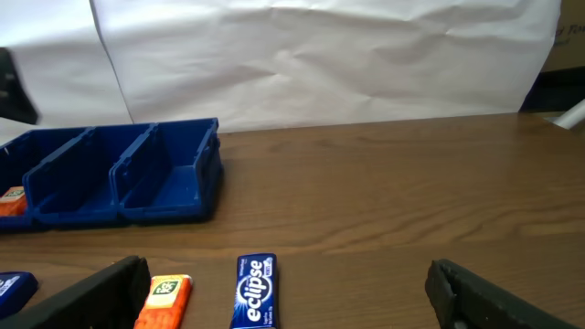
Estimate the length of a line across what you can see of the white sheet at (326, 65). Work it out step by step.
Physical size: about 80.6 cm
Opposite edges: (116, 65), (542, 65)
Size in the image = 542 - 116 = 426 px
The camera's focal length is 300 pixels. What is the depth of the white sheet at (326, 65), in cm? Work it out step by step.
Depth = focal length * physical size / size in the image = 300 * 80.6 / 426 = 56.8 cm
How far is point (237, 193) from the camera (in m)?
0.432
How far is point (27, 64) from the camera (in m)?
0.520
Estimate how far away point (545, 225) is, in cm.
34.4
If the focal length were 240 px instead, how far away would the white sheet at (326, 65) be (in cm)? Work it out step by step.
Depth = focal length * physical size / size in the image = 240 * 80.6 / 426 = 45.4 cm
